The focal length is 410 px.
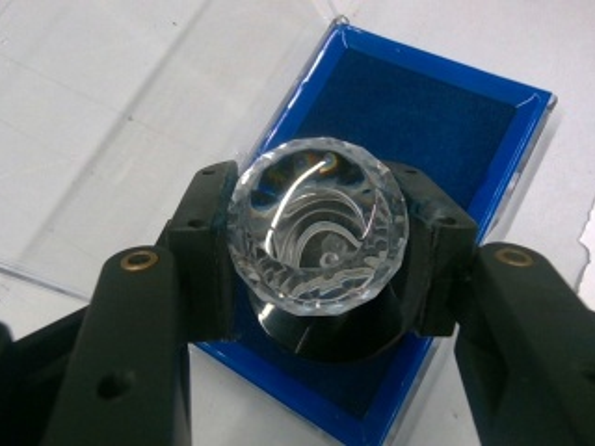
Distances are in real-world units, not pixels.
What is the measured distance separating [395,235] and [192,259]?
44 millimetres

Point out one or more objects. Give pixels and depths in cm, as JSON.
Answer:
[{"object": "stamp", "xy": [317, 235], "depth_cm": 9.6}]

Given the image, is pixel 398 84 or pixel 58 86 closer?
pixel 398 84

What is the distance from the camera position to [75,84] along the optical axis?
0.635 feet

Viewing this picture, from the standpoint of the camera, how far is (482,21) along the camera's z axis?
16.9cm

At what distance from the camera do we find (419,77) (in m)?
0.150

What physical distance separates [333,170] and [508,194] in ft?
0.243

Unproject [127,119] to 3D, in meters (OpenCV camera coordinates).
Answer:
(-0.078, -0.047, 0.182)

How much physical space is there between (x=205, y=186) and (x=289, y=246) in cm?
2.5

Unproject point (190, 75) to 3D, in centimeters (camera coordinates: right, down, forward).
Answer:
(-4.9, -6.8, 18.4)

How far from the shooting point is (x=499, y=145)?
0.451ft

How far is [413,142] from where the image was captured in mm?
143

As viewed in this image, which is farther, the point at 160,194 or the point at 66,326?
the point at 160,194

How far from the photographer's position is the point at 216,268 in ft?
0.267

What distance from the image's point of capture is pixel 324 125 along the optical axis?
0.488 feet

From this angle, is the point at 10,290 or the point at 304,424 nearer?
the point at 304,424

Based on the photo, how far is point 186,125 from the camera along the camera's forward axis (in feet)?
0.579
